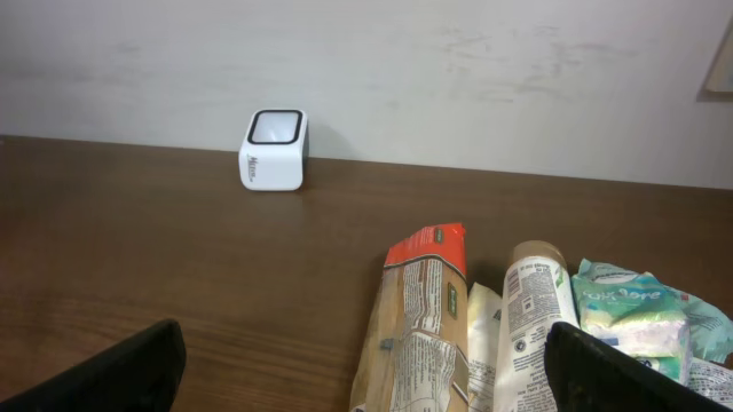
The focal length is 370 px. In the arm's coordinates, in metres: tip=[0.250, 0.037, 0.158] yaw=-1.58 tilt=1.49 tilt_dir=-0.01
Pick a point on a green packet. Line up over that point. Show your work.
Green packet: at (711, 325)
Going straight down, the gripper lands: below the image
Gap right in the image ≈ 0.252 m
Gap up in the image ≈ 0.128 m
Image right, in the arm's axes = (cos(yaw), sin(yaw)) = (cos(-1.58), sin(-1.58)) = (-0.009, -1.000)
Image up, in the arm's axes = (-sin(yaw), cos(yaw)) = (1.000, -0.009)
Move = gap right × image right + gap up × image up = 0.252 × (-0.009, -1.000) + 0.128 × (1.000, -0.009) = (0.126, -0.253) m
Goal = tip + move = (0.250, 0.037) + (0.126, -0.253) = (0.376, -0.216) m
Distance to move = √(0.126² + (-0.253)²) = 0.283 m
Lined up before moving (within 0.02 m)? 0.283 ≥ 0.02, so no
